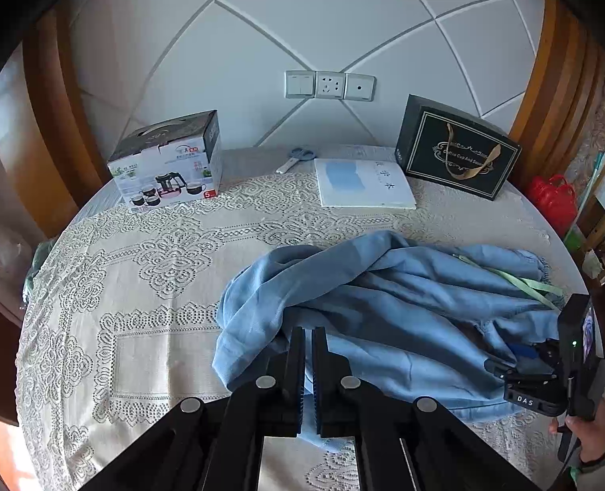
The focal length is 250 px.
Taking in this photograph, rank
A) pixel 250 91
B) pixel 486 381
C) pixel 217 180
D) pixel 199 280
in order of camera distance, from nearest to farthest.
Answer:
1. pixel 486 381
2. pixel 199 280
3. pixel 217 180
4. pixel 250 91

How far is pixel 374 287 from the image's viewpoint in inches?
12.71

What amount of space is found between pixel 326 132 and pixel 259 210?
453 mm

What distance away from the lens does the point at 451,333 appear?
0.844 ft

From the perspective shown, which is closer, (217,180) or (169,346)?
(169,346)

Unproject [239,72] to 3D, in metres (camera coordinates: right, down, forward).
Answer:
(-0.182, -0.502, 0.562)

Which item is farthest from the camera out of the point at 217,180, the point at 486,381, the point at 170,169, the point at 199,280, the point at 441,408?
the point at 217,180

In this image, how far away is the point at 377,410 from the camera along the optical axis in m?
0.06

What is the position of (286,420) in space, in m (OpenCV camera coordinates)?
(-0.005, 0.054, 0.062)

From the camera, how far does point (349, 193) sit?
46.9 cm

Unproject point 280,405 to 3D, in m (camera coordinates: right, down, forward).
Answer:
(-0.008, 0.052, 0.068)

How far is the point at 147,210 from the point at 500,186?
0.85 m

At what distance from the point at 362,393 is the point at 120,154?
523 mm

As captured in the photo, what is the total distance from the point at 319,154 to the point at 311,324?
17.71 inches

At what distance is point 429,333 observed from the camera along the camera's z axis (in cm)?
26.9

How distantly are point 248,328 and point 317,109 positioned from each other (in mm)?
679

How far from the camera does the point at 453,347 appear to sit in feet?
0.82

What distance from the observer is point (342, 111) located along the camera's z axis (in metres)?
0.69

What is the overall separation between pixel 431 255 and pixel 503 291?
0.496 ft

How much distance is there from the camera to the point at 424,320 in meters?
0.28

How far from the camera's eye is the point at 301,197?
1.541 feet

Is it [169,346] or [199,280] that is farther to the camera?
[199,280]

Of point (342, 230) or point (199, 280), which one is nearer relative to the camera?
point (199, 280)
